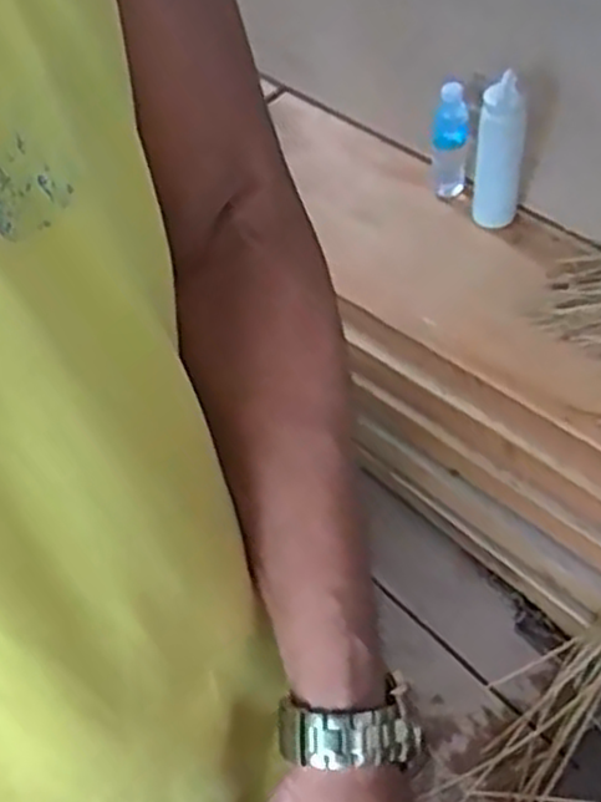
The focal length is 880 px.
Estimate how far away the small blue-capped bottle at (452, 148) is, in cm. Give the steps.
Opposite edges: (449, 81), (449, 200)
Real size: about 19.6 cm
Apparent size = 200 - 81 = 119 px
Distance from the camera = focal length * real size / apparent size = 880 * 19.6 / 119 = 144.9 cm
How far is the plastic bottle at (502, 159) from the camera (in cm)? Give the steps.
Opposite edges: (509, 68), (493, 230)
Real size: about 25.3 cm
Apparent size = sqrt((509 - 493)^2 + (230 - 68)^2) = 163 px
Distance from the camera = focal length * real size / apparent size = 880 * 25.3 / 163 = 136.6 cm
